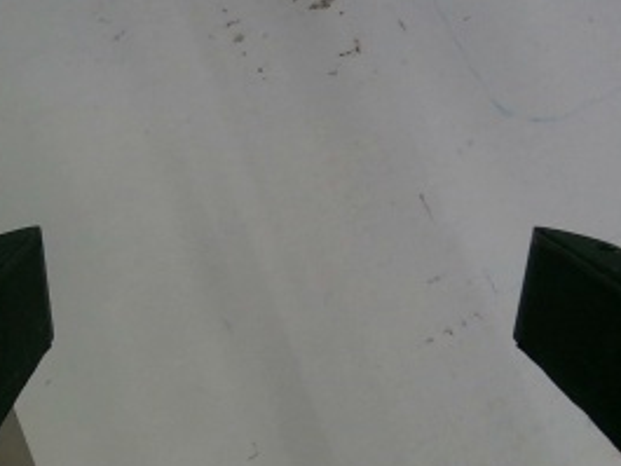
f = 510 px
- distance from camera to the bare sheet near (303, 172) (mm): 277
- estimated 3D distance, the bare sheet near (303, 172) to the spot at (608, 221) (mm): 169
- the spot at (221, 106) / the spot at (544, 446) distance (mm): 242
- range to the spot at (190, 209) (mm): 264
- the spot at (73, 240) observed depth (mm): 251
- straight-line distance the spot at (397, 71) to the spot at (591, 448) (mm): 221
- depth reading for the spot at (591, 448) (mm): 282
